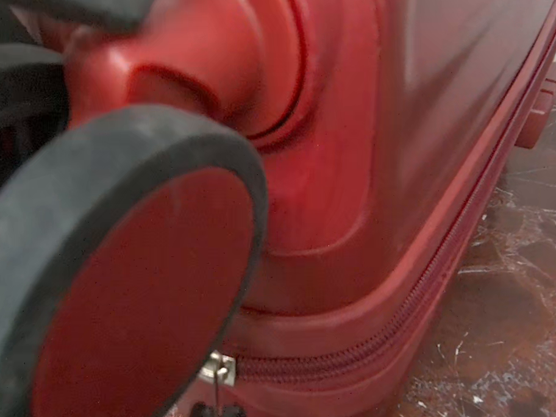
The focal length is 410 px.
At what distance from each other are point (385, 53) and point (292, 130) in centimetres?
2.1

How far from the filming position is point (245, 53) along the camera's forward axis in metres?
0.070

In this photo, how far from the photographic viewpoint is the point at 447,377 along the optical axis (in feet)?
0.868

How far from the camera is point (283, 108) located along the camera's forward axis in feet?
0.259

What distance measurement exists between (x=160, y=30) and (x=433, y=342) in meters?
0.268

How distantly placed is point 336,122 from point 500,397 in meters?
0.232

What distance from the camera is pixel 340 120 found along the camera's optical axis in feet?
0.278

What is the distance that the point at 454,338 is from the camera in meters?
0.284

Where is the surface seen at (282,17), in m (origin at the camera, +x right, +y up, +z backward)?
(0.000, 0.030, -0.068)

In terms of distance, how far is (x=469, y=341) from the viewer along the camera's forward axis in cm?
28.2

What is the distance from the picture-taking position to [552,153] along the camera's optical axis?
43.4 centimetres

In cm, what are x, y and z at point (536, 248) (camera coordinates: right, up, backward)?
(18.7, -2.6, -34.1)

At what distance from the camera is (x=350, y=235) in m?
0.100

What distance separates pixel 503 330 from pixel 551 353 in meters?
0.025

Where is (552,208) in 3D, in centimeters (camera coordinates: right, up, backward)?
(21.7, 0.1, -37.4)

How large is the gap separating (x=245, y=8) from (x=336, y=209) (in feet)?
0.148

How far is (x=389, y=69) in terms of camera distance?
8.1 centimetres
